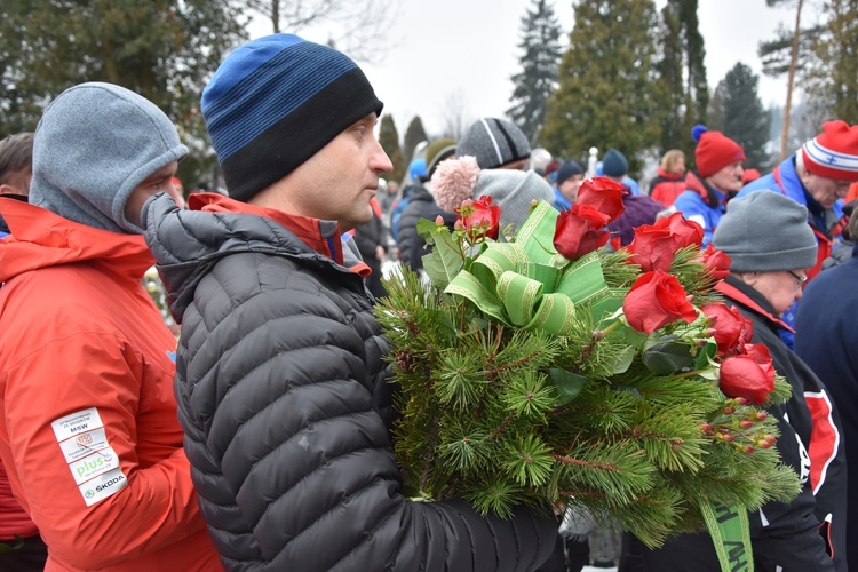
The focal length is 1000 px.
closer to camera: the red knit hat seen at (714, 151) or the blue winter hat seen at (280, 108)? the blue winter hat
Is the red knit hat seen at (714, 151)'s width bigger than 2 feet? no
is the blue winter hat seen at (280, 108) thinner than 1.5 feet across yes
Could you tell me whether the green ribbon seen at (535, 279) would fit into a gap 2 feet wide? yes
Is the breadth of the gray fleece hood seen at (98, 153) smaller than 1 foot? yes
